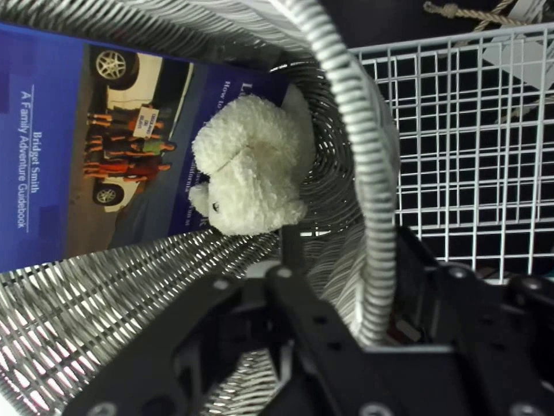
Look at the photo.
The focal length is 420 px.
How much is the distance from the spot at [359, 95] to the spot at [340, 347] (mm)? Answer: That's roughly 76 mm.
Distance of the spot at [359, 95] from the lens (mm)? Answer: Approximately 129 mm.
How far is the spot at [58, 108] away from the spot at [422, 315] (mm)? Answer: Estimated: 185 mm.
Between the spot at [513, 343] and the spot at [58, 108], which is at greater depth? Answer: The spot at [58, 108].
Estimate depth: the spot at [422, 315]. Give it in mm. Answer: Roughly 138 mm from the viewpoint.
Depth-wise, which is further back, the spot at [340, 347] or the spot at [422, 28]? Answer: The spot at [422, 28], I'd say.
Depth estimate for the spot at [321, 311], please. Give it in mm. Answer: Its depth is about 100 mm.
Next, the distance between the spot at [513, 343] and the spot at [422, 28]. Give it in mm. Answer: Roughly 761 mm.
